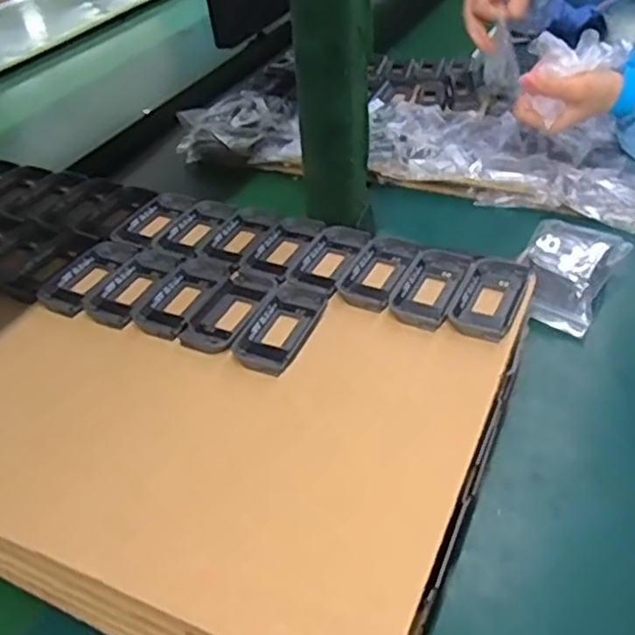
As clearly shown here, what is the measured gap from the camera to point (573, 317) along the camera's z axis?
51.3cm

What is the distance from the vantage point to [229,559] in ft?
1.033

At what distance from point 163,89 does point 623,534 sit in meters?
0.997

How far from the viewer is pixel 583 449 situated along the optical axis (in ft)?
1.456

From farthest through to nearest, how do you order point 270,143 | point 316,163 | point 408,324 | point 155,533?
point 270,143 → point 316,163 → point 408,324 → point 155,533

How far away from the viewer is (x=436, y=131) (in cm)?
72.1

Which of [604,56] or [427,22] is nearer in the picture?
[604,56]

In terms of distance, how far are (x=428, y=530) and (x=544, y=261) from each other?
0.966 feet

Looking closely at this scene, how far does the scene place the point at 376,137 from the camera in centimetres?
72.9

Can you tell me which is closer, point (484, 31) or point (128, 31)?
point (484, 31)

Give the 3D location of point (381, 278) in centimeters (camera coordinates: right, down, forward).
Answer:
(4.4, -2.7, 46.5)

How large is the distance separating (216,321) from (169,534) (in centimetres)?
15.3

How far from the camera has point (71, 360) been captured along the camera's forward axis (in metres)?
0.423

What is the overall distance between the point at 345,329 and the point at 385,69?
560mm

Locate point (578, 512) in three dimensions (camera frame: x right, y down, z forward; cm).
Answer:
(15.8, 11.7, 40.6)

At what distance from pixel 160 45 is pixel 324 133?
2.490 ft

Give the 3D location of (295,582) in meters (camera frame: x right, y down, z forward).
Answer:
(-0.010, 0.119, 0.304)

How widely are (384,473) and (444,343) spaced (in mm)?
102

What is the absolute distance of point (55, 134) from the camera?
1.002 meters

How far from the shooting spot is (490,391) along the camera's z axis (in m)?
0.381

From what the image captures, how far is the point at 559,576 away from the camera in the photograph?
1.252 ft

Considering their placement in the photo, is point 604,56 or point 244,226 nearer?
point 244,226

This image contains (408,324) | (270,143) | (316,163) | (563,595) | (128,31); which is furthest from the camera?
(128,31)
